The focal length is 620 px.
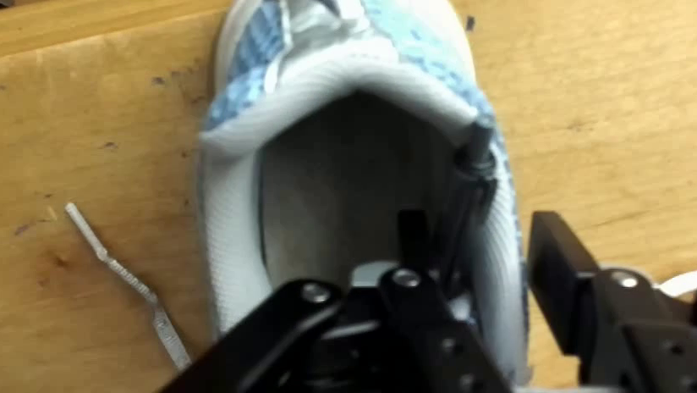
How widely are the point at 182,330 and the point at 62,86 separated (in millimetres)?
103

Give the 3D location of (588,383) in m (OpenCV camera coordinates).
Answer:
(0.050, 0.039, 0.129)

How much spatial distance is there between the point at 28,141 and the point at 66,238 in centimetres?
3.8

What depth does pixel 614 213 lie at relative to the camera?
9.56 inches

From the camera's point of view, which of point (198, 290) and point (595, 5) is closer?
point (595, 5)

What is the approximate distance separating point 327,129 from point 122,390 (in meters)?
0.139

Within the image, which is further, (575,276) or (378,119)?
(378,119)

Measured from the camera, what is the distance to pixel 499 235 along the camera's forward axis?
0.495 feet

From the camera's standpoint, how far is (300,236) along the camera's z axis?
23.0 cm

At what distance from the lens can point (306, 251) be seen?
9.10 inches

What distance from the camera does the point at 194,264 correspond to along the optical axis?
0.241 metres

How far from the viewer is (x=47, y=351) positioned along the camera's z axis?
0.249 meters

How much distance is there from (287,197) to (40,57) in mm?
96

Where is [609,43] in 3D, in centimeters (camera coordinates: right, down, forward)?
(9.4, -5.5, 22.0)

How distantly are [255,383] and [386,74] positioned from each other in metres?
0.073

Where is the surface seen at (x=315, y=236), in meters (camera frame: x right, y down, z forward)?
(-0.012, 0.015, 0.231)

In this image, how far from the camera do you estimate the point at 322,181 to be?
8.91 inches

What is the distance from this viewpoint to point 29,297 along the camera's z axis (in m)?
0.241

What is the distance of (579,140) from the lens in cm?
23.1

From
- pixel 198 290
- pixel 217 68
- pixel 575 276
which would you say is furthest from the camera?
pixel 198 290

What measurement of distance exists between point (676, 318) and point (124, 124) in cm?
18.2

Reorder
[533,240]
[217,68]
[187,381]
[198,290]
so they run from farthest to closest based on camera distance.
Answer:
1. [198,290]
2. [217,68]
3. [533,240]
4. [187,381]
